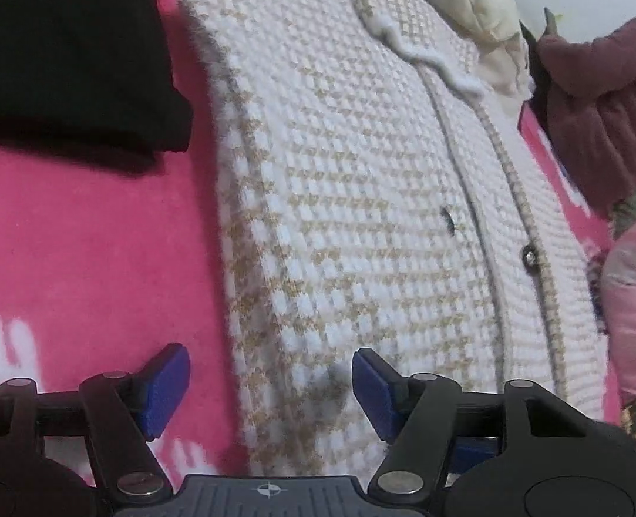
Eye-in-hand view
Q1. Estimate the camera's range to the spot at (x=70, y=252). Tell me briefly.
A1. Maybe 0.135 metres.

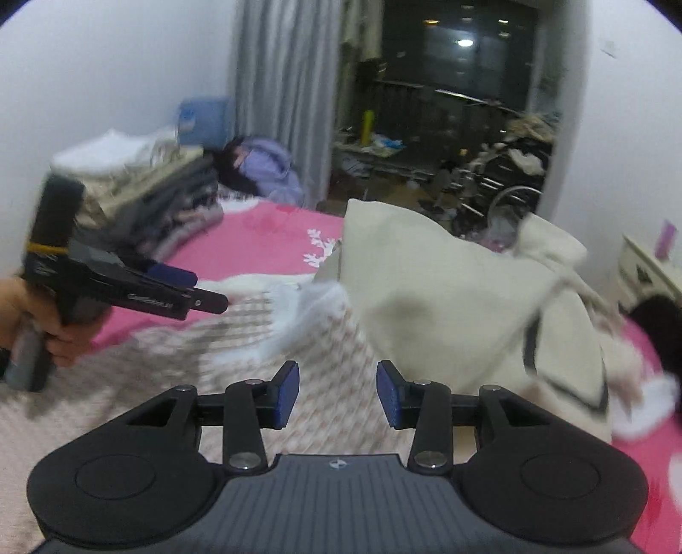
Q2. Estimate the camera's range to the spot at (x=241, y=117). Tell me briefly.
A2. Maybe 1.348 metres.

